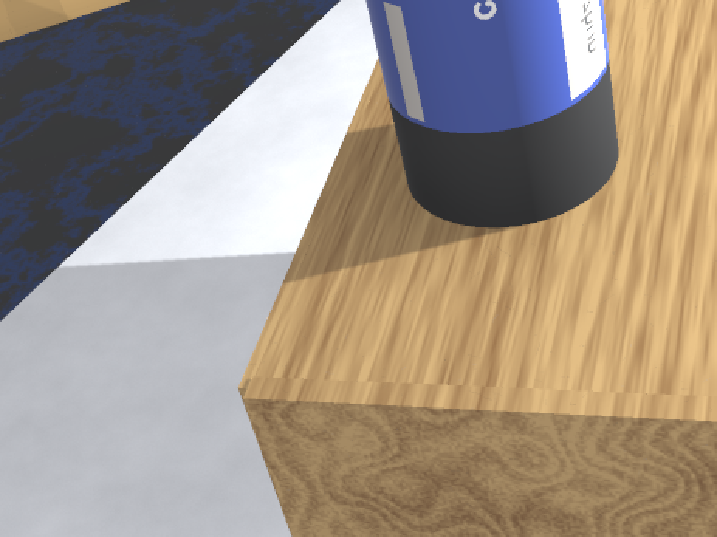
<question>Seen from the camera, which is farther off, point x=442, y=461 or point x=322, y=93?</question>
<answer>point x=322, y=93</answer>
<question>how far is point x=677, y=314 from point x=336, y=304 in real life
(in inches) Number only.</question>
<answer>4.3</answer>
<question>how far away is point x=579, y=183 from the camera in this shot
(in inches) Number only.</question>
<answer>18.5</answer>
